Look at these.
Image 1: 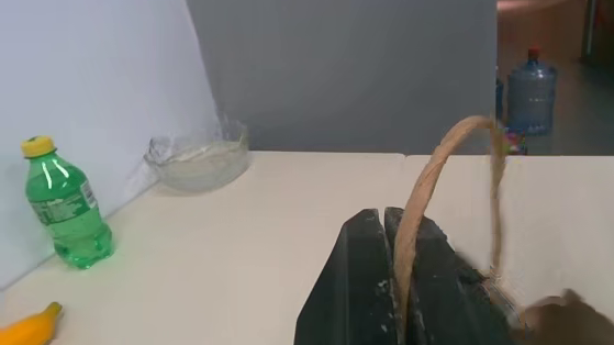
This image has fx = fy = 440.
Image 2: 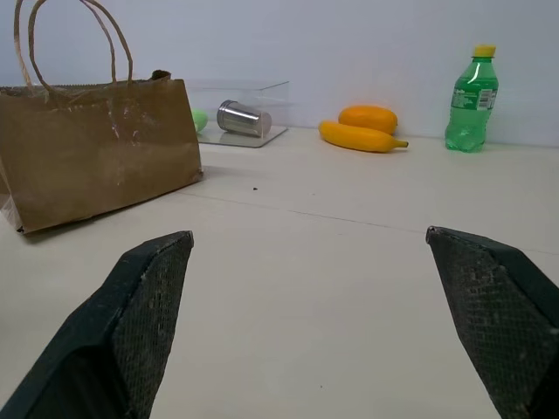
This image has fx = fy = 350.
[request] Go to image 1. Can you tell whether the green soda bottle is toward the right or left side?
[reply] Left
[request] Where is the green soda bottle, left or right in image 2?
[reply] Right
